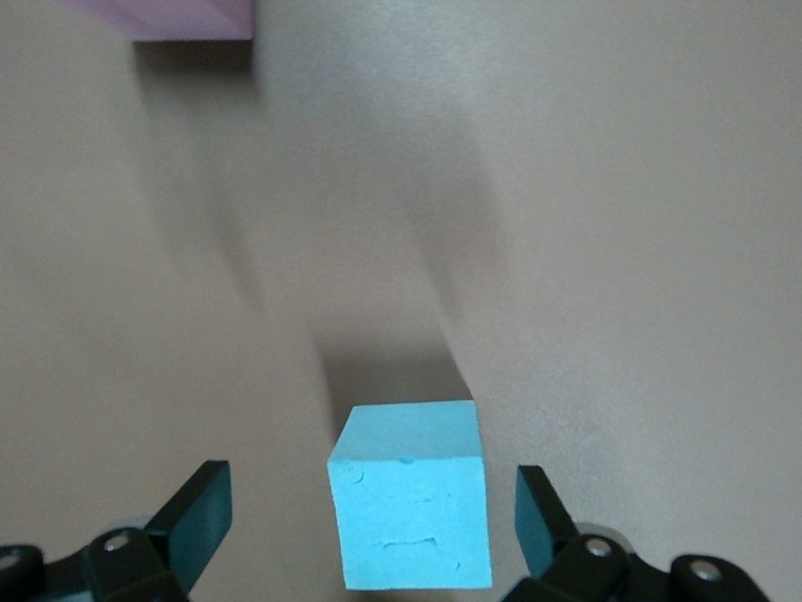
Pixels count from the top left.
If a detector's box for the light blue block seen at (405, 463) landed squarely on the pink block seen at (143, 19), is the box displaced to the right or left of where it belongs?
(A) right
(B) left
(B)

With pixel columns counted from the left edge, is the centre column minus the pink block seen at (143, 19)'s column positive or negative?
(A) positive
(B) negative
(A)

